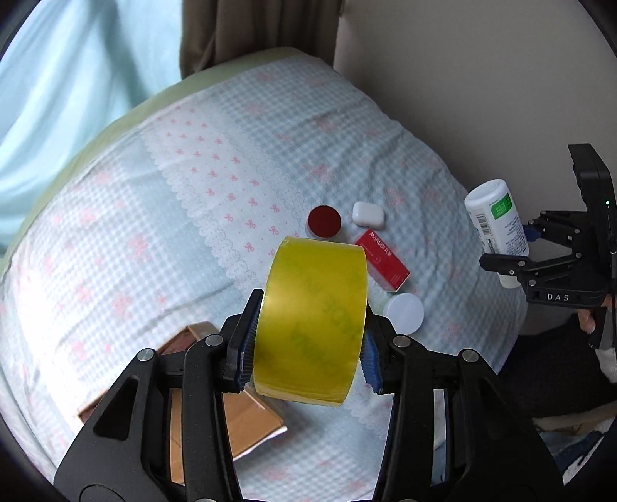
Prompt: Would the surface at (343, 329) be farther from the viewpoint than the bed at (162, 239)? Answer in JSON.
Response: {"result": false}

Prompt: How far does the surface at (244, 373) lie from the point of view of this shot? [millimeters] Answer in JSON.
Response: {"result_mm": 69}

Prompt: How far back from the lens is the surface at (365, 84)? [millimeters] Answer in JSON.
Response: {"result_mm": 675}

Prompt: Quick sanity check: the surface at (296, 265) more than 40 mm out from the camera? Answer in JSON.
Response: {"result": true}

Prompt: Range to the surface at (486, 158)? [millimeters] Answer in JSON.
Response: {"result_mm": 513}

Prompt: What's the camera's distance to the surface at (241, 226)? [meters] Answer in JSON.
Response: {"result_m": 0.379}

